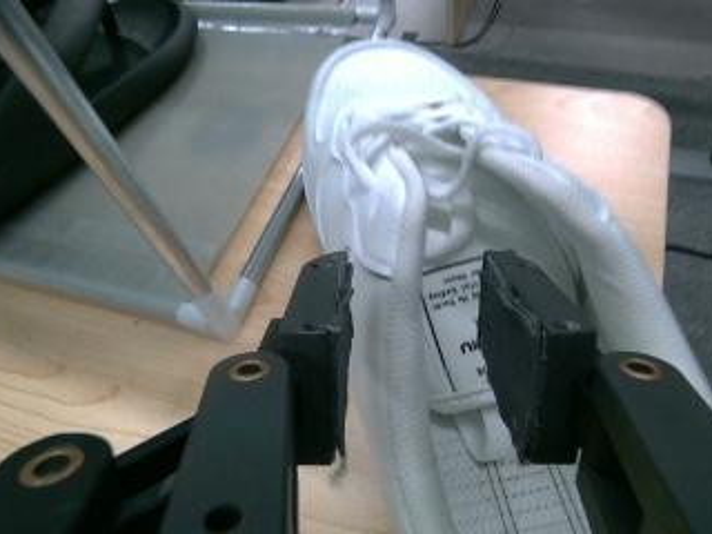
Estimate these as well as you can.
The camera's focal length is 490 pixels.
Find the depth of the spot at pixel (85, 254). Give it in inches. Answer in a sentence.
Measured from the camera, the spot at pixel (85, 254) is 10 inches away.
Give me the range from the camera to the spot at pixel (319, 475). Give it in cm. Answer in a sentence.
Measured from the camera, the spot at pixel (319, 475) is 19 centimeters away.
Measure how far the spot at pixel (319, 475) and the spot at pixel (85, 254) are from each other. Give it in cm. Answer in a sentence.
The Euclidean distance from the spot at pixel (319, 475) to the spot at pixel (85, 254) measures 17 centimeters.
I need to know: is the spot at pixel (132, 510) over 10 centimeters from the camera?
no
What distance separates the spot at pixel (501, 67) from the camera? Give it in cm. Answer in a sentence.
The camera is separated from the spot at pixel (501, 67) by 136 centimeters.
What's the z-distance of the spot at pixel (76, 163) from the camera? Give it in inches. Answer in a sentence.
Relative to the camera, the spot at pixel (76, 163) sits at a depth of 12 inches.
